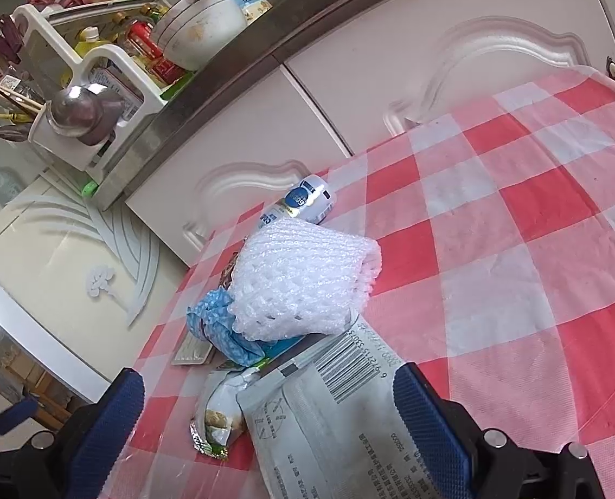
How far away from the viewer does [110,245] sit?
59.0 centimetres

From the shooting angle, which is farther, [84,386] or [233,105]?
[84,386]

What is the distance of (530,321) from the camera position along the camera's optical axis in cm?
12.7

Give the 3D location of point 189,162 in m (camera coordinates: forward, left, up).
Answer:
(0.472, 0.177, 0.135)

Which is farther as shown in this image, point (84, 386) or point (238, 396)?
point (84, 386)

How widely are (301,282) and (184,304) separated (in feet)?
0.948

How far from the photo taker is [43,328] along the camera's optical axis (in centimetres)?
42.6

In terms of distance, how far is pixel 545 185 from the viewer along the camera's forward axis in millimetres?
174

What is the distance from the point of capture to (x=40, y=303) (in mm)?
444

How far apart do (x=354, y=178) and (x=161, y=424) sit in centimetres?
30.8

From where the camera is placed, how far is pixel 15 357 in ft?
4.813

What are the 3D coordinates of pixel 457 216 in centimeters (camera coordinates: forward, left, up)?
(21.1, -10.3, 2.4)

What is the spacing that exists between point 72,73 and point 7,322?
41.7 centimetres

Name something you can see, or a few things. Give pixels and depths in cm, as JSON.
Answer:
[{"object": "bottle", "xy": [306, 204], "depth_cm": 30.2}, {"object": "steel counter", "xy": [219, 88], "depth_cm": 36.0}, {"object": "large silver printed bag", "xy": [354, 478], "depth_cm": 11.0}]

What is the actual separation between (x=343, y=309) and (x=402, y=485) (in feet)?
0.280

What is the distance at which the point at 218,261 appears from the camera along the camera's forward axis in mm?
429

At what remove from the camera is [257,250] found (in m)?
0.167

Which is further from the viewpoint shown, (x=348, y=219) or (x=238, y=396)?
(x=348, y=219)
